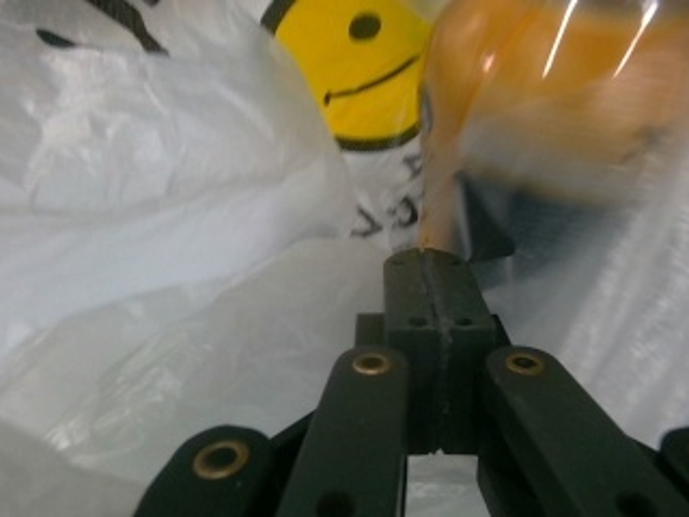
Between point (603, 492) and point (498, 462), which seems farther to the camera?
point (498, 462)

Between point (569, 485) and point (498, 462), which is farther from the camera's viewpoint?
point (498, 462)

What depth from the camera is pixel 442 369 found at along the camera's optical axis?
79 mm

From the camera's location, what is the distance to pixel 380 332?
8.9cm

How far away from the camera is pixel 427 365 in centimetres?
7.9

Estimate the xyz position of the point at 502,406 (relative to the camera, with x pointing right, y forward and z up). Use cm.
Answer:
(2.2, 6.4, -2.1)

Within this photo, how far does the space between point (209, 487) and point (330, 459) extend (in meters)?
0.014

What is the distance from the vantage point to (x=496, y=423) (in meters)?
0.069

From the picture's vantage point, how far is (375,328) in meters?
0.091

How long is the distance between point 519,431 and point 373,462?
0.065 feet

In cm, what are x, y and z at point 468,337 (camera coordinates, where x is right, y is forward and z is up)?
(2.1, 7.9, -1.3)

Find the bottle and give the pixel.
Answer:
[569,98]

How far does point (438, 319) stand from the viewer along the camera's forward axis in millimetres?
82

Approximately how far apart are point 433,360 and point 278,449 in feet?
0.099

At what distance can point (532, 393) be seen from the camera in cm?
6.3

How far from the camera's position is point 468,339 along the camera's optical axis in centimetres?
7.9
